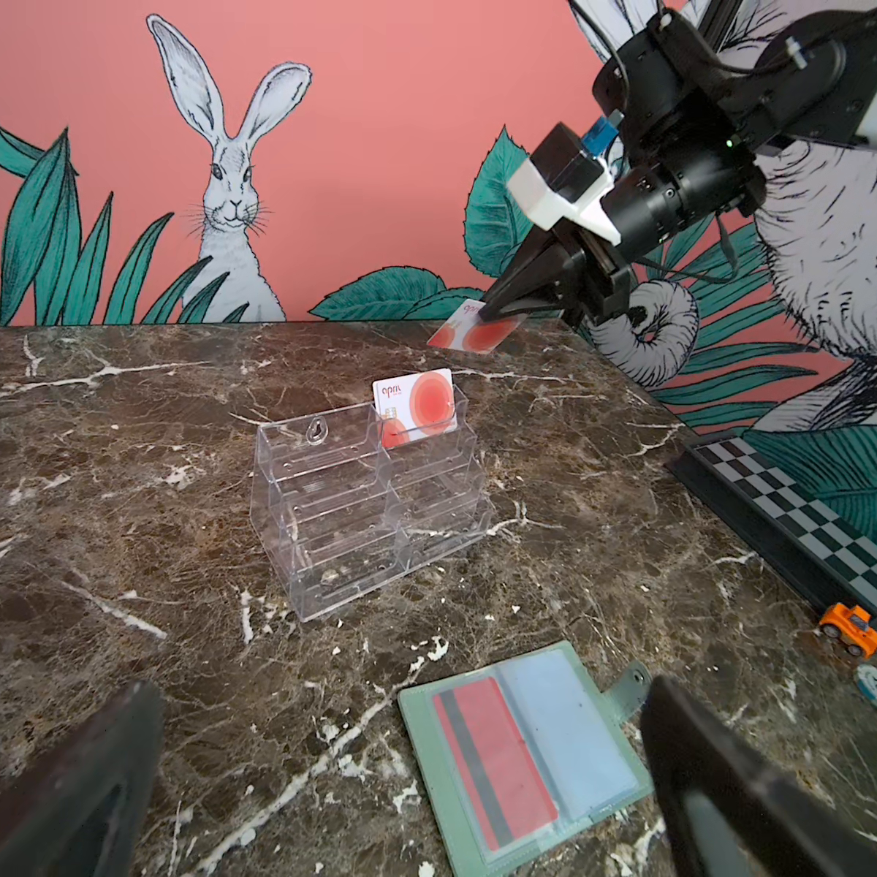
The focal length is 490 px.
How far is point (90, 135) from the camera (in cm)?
49.4
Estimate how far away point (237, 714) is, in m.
0.312
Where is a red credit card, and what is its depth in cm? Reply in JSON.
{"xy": [500, 775], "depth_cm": 31.7}
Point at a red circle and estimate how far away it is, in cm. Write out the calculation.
Location: (432, 394)
Endpoints: (431, 372), (431, 433)
Size in the image = 433 - 372 = 61 px
True size ≈ 5.3 cm
Depth = focal length * true size / size in the image = 490 * 5.3 / 61 = 42.6 cm
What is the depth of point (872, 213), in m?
0.605
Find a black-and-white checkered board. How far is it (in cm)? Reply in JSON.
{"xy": [812, 522], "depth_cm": 57.1}
